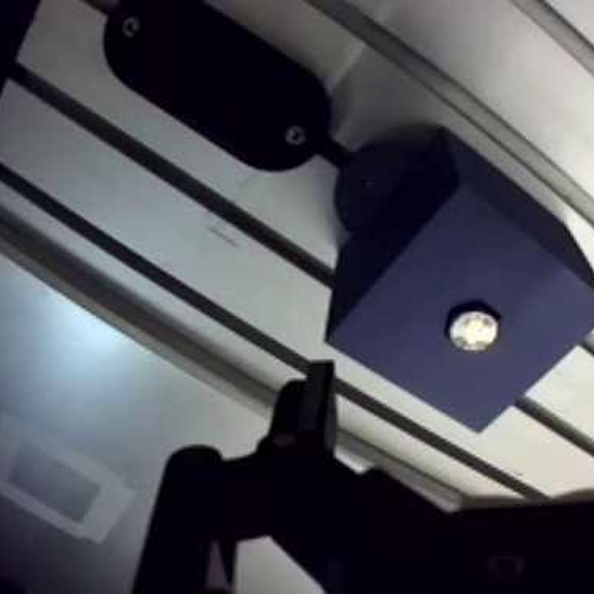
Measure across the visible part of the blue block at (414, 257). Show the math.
True size ~ 11.2 cm
Endpoints: (334, 191), (550, 369)
Size in the image = sqrt((550 - 334)**2 + (369 - 191)**2) = 280 px
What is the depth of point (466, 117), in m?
0.243
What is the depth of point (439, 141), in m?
0.231
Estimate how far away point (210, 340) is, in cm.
30.2
